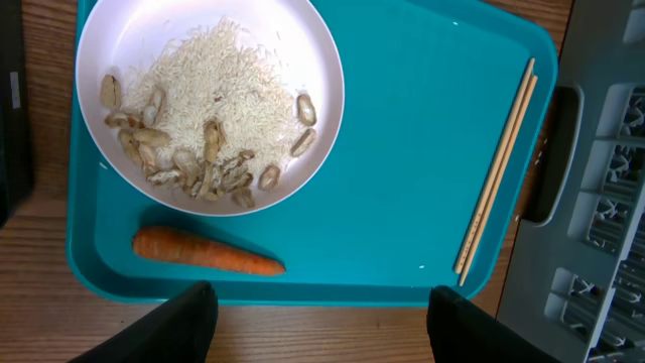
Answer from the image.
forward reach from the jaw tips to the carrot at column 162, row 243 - 5.1 inches
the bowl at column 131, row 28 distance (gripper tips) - 9.1 inches
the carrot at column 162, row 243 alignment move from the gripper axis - left by 4.8 inches; down by 3.1 inches
